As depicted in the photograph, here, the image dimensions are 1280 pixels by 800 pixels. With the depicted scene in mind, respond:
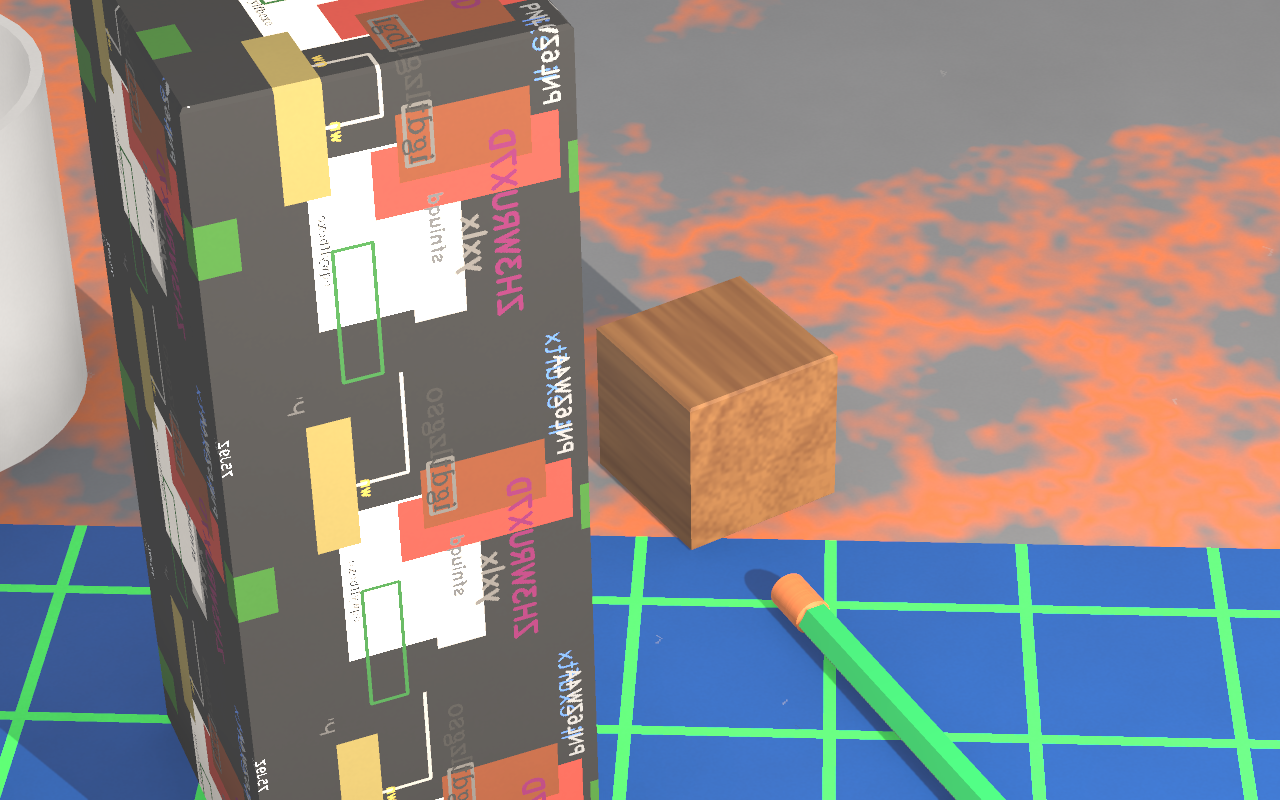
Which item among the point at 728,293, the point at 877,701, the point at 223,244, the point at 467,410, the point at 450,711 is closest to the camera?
the point at 223,244

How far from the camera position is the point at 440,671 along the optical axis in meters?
0.599

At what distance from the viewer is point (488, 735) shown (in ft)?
2.012

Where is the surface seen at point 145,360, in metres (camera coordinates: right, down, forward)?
(-0.094, -0.007, 0.597)

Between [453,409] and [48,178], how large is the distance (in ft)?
0.688

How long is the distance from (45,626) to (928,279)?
0.249 metres

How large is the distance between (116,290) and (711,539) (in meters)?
0.174

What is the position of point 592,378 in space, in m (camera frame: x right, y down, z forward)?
(-0.012, -0.005, 0.782)

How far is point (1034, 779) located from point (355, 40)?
0.231 meters

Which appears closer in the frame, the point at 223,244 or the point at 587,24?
the point at 223,244

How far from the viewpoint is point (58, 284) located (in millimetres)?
753

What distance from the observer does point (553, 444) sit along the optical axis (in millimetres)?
580

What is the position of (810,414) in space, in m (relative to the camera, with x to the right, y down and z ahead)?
(0.039, 0.003, 0.723)

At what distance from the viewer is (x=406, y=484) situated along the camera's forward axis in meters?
0.572

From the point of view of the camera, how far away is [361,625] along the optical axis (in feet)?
1.920

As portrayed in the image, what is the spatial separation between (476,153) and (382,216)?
0.019 m

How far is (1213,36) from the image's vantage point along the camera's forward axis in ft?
3.013

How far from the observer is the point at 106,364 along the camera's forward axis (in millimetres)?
791

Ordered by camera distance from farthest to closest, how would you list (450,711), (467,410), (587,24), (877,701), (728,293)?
(587,24)
(728,293)
(877,701)
(450,711)
(467,410)

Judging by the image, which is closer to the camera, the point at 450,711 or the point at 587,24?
the point at 450,711

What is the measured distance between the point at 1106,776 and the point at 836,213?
8.97 inches

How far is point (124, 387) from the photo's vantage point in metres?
0.628

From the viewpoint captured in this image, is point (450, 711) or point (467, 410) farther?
point (450, 711)
